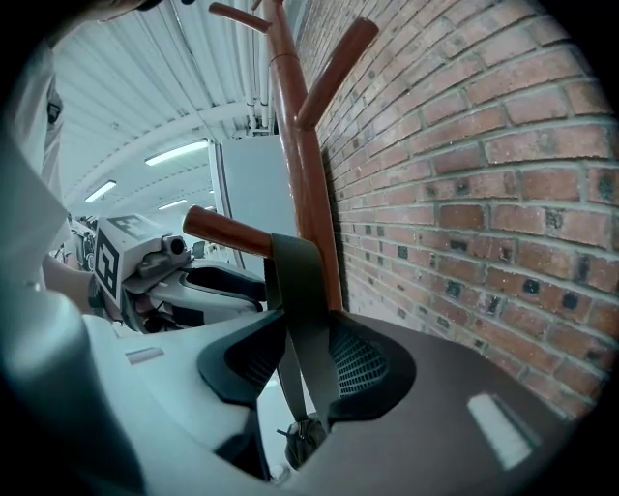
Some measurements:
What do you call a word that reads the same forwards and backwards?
A palindrome

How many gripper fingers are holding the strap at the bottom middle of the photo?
Two

Compute the norm of the vector from the surface at (429, 290) to the surface at (188, 171). Answer in mm. Leave out the unit.
5246

depth of the surface at (263, 223)
Answer in mm. Leave out the unit.
674

The surface at (196, 305) and the surface at (415, 245): which is further from the camera?
surface at (415, 245)

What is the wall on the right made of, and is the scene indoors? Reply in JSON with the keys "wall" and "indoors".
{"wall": "brick", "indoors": true}

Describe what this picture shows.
A gripper with dark ribbed pads is at a dark strap hanging from a peg of a reddish-brown wooden stand, with another gripper device to the left.

